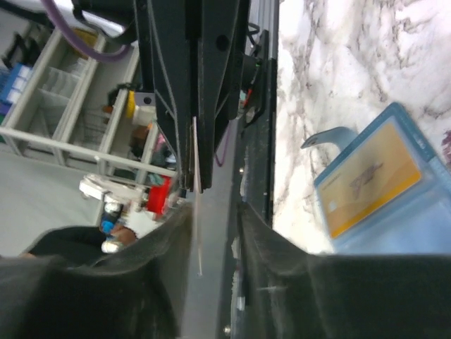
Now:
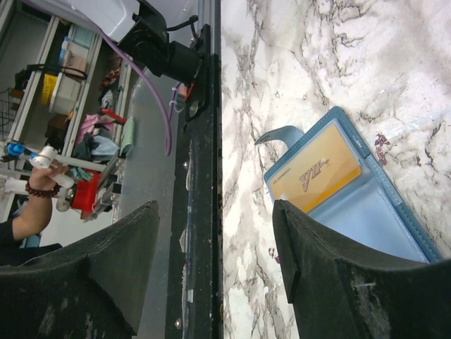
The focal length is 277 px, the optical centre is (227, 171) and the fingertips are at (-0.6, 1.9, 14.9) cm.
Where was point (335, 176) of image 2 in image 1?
[390, 183]
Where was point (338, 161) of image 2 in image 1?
[394, 165]
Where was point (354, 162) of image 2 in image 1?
[413, 166]
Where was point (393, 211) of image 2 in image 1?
out of view
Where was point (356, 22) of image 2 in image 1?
[422, 3]
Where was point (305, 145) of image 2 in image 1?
[358, 147]
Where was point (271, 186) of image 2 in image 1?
[320, 192]
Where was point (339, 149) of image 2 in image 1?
[396, 151]
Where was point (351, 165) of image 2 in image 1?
[410, 170]
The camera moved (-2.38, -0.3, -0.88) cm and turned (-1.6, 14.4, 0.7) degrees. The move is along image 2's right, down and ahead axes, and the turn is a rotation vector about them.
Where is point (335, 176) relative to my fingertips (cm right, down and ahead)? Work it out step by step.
Match in image 1: (390, 183)
Lens distortion: small
Without the rotation = (390, 183) rotated by (1.6, -14.4, -0.7) degrees = (307, 173)
Shift in x = 307 - 335 = -28 px
Pixels from centre = 307 - 227 = 80 px
Depth = (focal length × move right - pixels from centre × move ahead) / shift = (277 × (-2.38) - 80 × (-0.88)) / (-28) = (-659.26 - (-70.4)) / (-28) = -588.86 / (-28) = 21.0 cm
Right of the camera = (x - centre x) × depth / focal length = (335 - 227) × 21.0 / 277 = 8.2 cm
Down from the camera = (y - centre y) × depth / focal length = (176 - 171) × 21.0 / 277 = 0.4 cm
From the fingertips = (right, down, depth) - fingertips = (8.2, 0.4, 21.0) - (-0.6, 1.9, 14.9) = (8.8, -1.5, 6.1) cm
Is that point where the fingertips would close? no
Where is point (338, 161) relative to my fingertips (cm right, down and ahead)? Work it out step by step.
Match in image 1: (394, 165)
Lens distortion: small
Without the rotation = (394, 165) rotated by (1.6, -14.4, -0.7) degrees = (310, 157)
Shift in x = 310 - 338 = -28 px
Pixels from centre = 310 - 227 = 83 px
Depth = (focal length × move right - pixels from centre × move ahead) / shift = (277 × (-2.38) - 83 × (-0.88)) / (-28) = (-659.26 - (-73.04)) / (-28) = -586.22 / (-28) = 20.9 cm
Right of the camera = (x - centre x) × depth / focal length = (338 - 227) × 20.9 / 277 = 8.4 cm
Down from the camera = (y - centre y) × depth / focal length = (161 - 171) × 20.9 / 277 = -0.8 cm
From the fingertips = (right, down, depth) - fingertips = (8.4, -0.8, 20.9) - (-0.6, 1.9, 14.9) = (9.0, -2.7, 6.0) cm
Is that point where the fingertips would close? no
